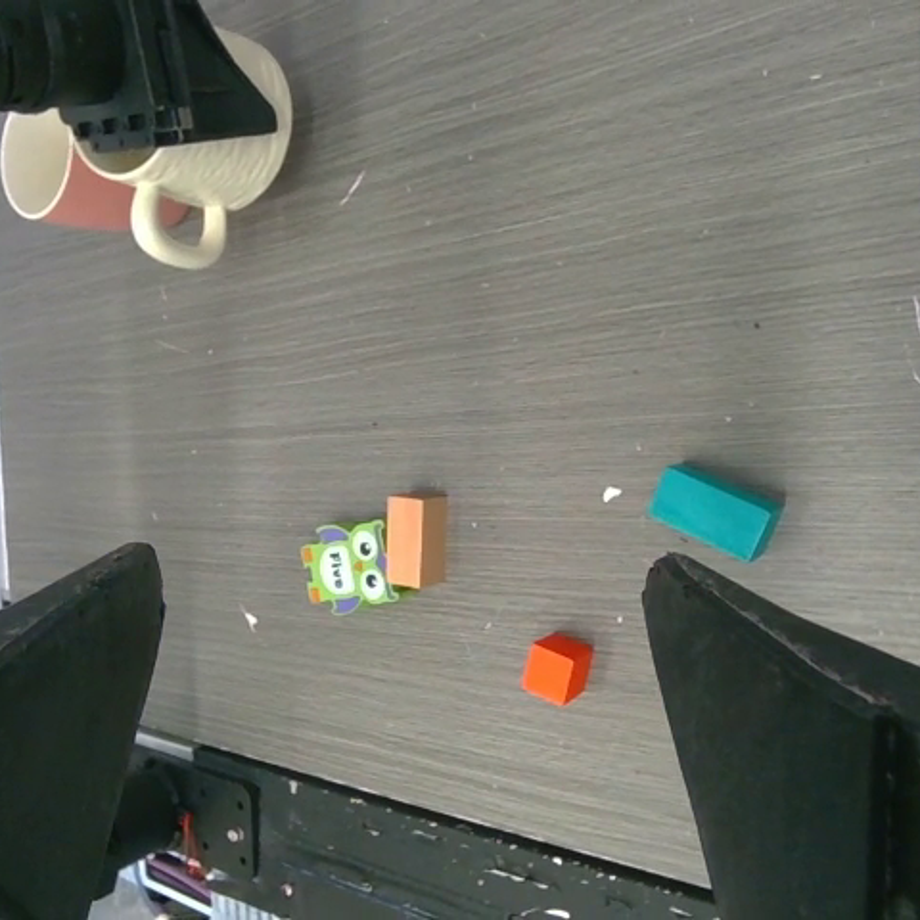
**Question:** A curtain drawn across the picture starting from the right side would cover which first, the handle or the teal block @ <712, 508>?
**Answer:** the teal block

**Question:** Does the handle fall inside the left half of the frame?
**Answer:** yes

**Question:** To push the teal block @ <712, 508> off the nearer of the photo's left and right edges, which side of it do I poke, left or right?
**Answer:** left

